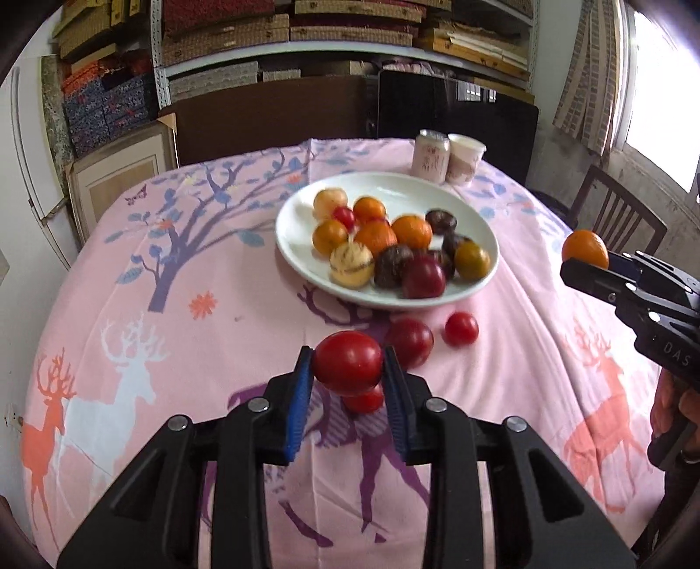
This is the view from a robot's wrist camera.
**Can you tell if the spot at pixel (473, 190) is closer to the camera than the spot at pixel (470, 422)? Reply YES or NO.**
NO

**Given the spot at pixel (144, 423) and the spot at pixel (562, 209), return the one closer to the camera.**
The spot at pixel (144, 423)

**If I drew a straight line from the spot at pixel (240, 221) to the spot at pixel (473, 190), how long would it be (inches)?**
15.7 inches

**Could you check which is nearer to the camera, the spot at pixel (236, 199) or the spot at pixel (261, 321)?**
The spot at pixel (261, 321)

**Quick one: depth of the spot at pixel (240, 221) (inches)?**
13.4 inches

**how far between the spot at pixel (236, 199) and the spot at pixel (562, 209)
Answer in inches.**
61.9 inches

